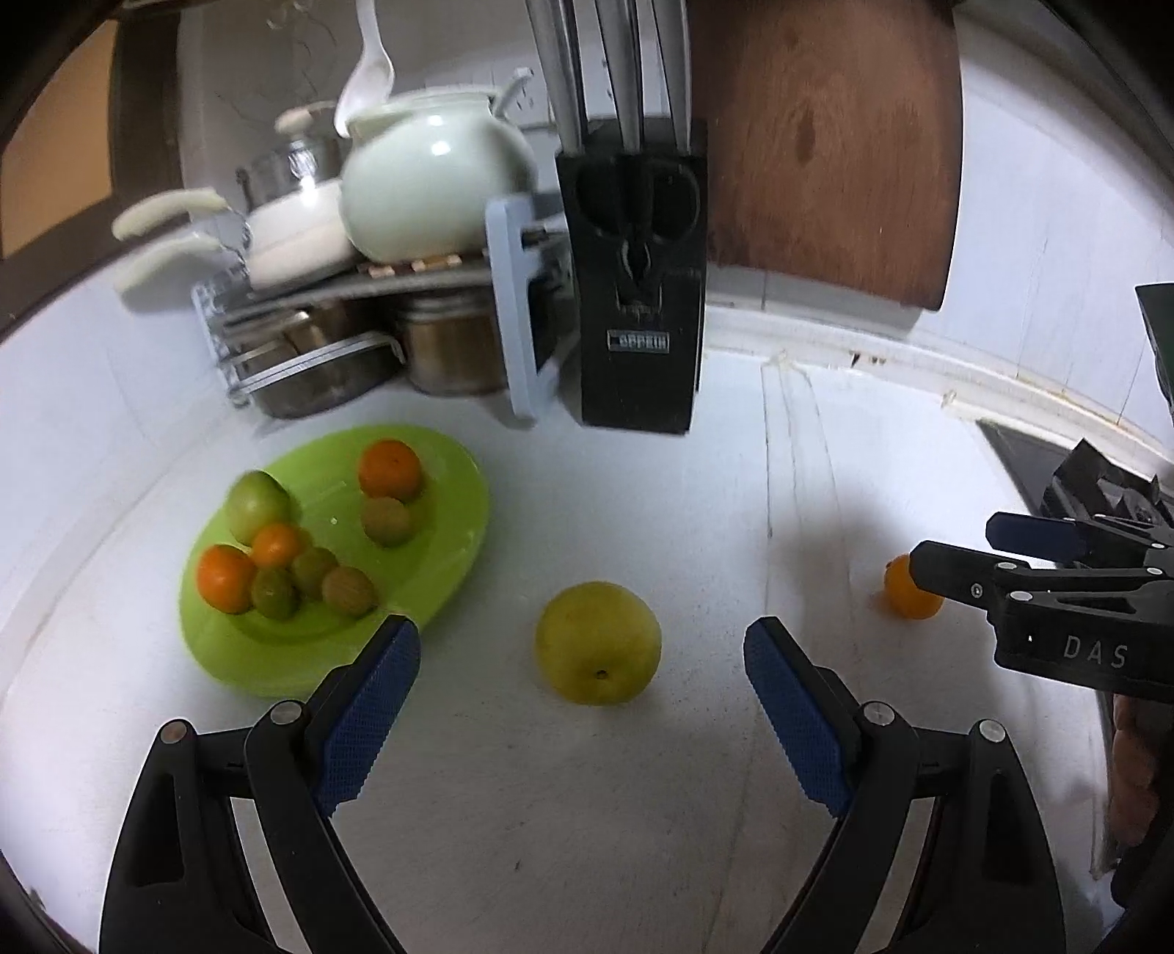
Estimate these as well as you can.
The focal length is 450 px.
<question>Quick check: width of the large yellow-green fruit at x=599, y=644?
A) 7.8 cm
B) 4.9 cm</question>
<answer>B</answer>
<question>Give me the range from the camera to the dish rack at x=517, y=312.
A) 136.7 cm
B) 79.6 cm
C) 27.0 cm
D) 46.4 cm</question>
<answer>C</answer>
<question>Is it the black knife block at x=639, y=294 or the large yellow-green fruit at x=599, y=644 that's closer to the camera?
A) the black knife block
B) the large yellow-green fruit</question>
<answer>B</answer>
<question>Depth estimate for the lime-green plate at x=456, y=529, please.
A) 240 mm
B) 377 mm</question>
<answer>A</answer>
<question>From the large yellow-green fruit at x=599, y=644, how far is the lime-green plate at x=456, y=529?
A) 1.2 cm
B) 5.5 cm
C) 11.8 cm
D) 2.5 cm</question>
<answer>C</answer>
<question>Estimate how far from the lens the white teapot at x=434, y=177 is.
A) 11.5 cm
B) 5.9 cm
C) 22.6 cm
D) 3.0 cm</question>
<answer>C</answer>
